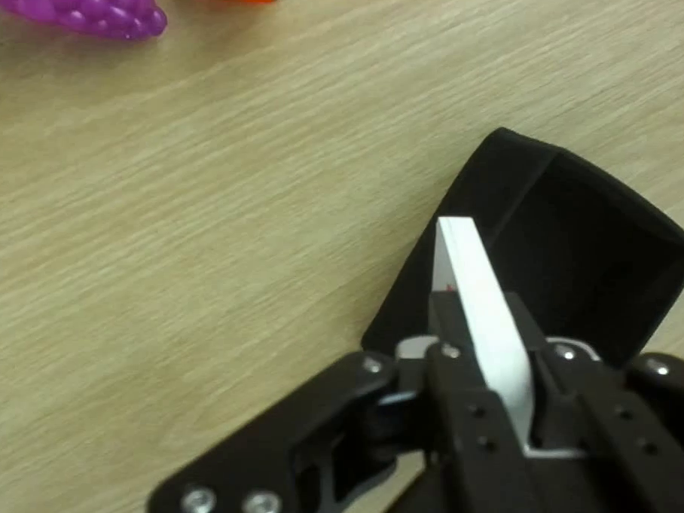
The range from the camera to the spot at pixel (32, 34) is 25.9 centimeters.
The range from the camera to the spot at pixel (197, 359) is 33.4 centimeters.
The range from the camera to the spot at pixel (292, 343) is 34.6 centimeters.
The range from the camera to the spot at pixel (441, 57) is 30.5 centimeters.
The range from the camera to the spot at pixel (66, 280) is 30.0 centimeters.
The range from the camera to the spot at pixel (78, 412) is 32.8 centimeters.
